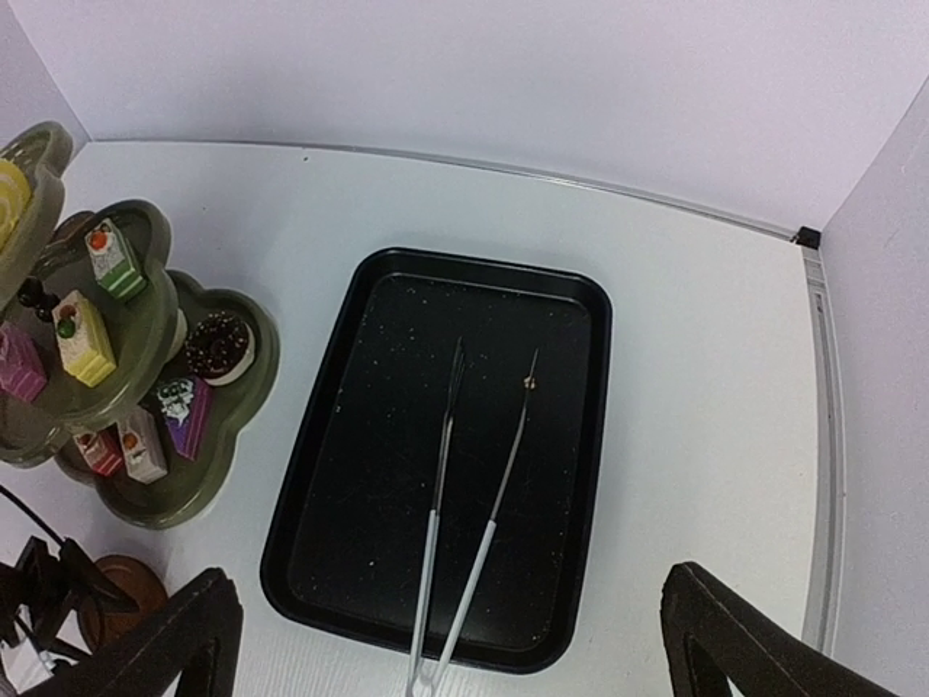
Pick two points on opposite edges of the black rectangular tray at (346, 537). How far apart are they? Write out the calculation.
True size ~ 23.9 cm
Edge pixels: (300, 429), (595, 482)
Size in the image = sqrt((595 - 300)**2 + (482 - 429)**2) = 300 px
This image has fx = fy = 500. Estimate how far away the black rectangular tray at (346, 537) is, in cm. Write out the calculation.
Depth = focal length * true size / size in the image = 500 * 23.9 / 300 = 39.8 cm
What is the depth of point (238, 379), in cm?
43.0
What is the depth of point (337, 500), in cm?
38.8
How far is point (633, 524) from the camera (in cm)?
36.7
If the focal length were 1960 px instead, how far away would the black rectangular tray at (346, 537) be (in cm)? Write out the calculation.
Depth = focal length * true size / size in the image = 1960 * 23.9 / 300 = 156.1 cm
